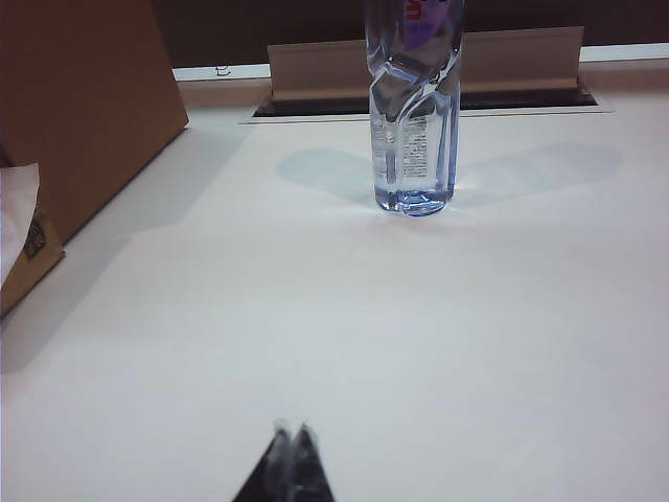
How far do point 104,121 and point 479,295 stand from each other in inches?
13.14

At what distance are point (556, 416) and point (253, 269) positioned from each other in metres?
0.201

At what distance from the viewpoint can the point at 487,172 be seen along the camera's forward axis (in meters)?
0.400

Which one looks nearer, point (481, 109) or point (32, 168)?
point (32, 168)

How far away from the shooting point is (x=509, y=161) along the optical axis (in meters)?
0.411

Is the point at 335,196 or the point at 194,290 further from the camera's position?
the point at 335,196

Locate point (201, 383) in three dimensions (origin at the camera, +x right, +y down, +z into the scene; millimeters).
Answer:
(-74, 71, 252)

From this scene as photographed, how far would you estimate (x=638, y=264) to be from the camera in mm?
295

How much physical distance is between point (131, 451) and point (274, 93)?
0.479 m

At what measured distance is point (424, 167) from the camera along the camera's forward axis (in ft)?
1.117

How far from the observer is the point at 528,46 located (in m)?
0.546

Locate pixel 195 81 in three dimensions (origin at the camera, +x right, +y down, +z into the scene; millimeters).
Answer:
(-205, -238, 676)

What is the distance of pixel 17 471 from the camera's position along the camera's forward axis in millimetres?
221

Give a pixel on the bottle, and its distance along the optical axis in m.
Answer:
(414, 105), 0.312 m

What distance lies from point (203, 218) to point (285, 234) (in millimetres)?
76

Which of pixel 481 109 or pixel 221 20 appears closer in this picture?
pixel 481 109

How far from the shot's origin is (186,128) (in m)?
0.538

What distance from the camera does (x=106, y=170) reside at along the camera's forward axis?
1.337 ft
